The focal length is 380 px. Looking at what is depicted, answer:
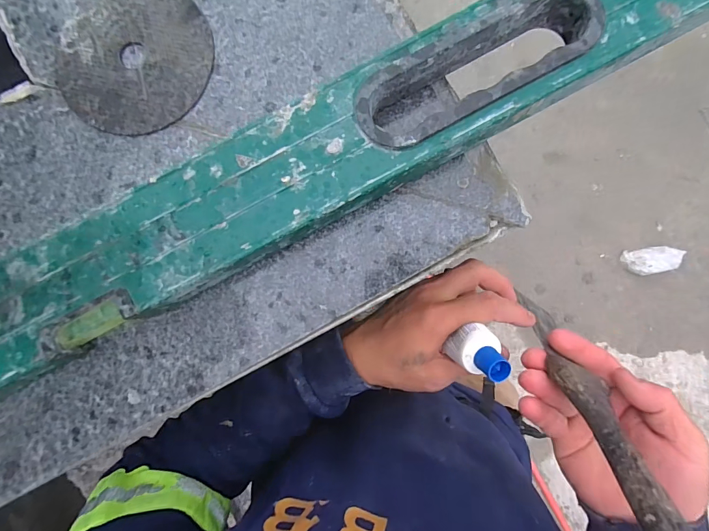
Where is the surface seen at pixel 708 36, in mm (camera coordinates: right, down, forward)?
(1181, -764, 1216)

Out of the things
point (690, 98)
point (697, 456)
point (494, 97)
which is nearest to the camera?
point (494, 97)

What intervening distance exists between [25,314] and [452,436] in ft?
1.024

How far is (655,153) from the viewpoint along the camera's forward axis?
1.276 metres

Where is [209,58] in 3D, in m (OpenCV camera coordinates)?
(-0.081, -0.117, 0.215)

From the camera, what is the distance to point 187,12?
8.54 inches

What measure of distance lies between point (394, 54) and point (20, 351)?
233 mm

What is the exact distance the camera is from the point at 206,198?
188 mm

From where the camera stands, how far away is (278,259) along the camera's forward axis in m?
0.207

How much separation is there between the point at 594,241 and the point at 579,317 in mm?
272

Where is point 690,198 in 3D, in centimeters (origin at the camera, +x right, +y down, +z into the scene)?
(117.4, -23.3, 127.9)

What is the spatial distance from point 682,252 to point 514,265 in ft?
1.666

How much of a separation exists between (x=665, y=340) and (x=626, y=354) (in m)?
0.140

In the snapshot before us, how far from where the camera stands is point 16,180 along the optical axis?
22.1cm

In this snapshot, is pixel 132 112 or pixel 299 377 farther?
pixel 299 377

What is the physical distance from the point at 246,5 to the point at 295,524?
11.61 inches

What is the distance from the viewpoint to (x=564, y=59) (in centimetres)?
17.5

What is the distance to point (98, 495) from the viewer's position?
0.294 metres

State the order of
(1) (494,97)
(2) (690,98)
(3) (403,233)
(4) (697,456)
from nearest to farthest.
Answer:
(1) (494,97) < (3) (403,233) < (4) (697,456) < (2) (690,98)

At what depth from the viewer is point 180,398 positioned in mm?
207

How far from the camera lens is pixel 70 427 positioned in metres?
0.210

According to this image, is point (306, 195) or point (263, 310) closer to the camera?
point (306, 195)

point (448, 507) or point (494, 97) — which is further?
point (448, 507)
